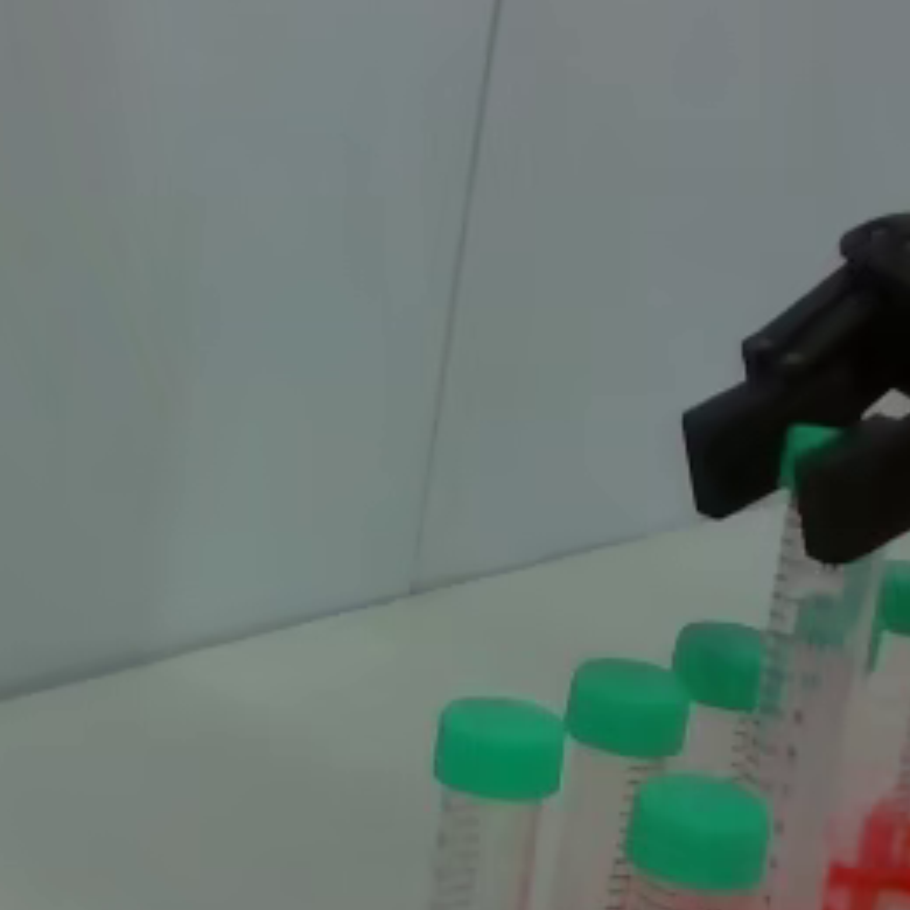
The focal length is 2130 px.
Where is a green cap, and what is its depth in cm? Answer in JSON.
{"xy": [701, 831], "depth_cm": 32.3}
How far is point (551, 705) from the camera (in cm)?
68.6
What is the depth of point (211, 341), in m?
0.65
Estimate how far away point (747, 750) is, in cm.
40.3
